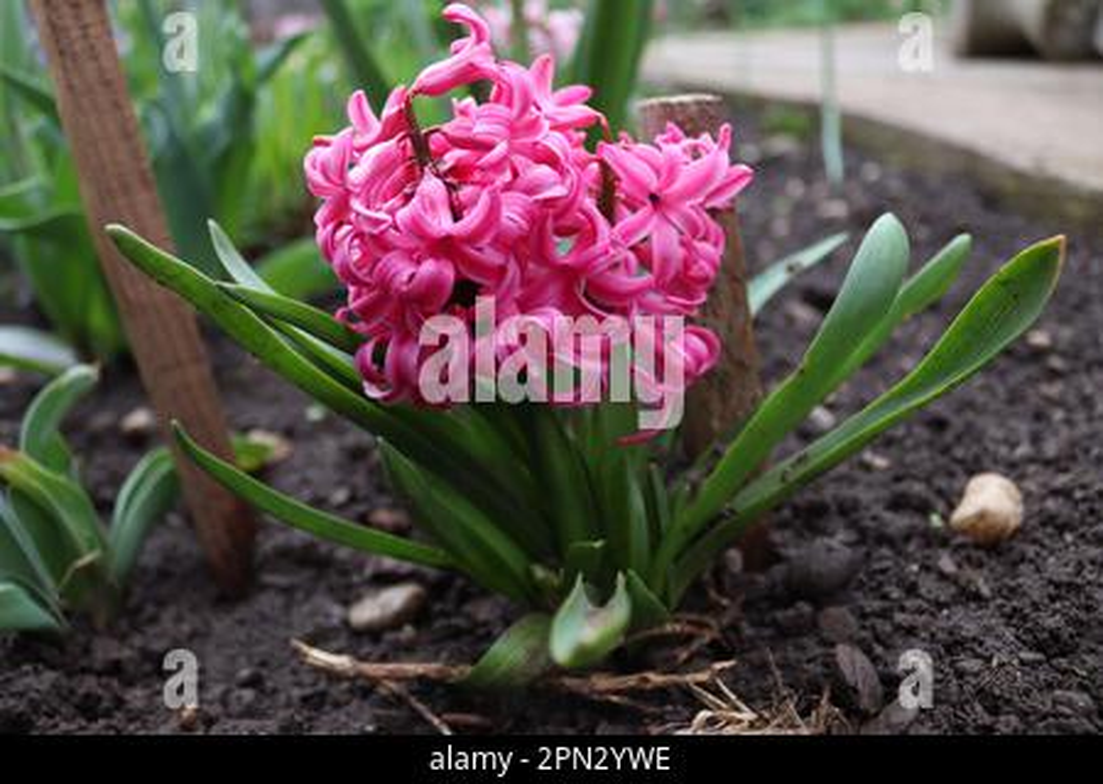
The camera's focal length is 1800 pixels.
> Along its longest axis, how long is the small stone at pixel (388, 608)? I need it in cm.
roughly 3.9 centimeters
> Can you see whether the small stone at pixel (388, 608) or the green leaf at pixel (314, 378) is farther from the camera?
the small stone
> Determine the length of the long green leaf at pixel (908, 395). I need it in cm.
roughly 20.0 centimeters
